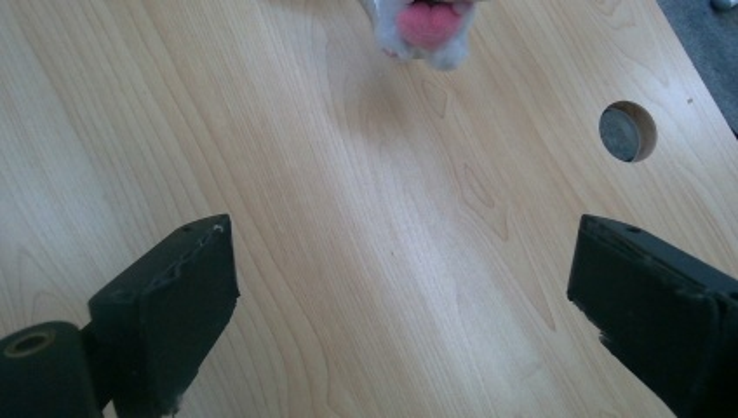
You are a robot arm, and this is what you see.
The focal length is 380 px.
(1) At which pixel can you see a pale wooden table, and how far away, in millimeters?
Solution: (366, 262), 255 millimeters
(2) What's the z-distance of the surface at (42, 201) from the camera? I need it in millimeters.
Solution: Approx. 236 millimeters
